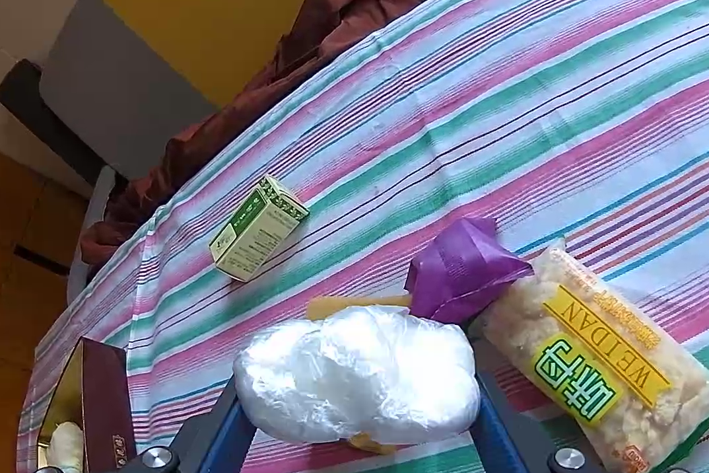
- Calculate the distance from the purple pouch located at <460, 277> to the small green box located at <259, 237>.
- 16 centimeters
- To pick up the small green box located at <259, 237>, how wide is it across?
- 4 centimeters
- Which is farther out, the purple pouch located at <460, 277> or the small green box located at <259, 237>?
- The small green box
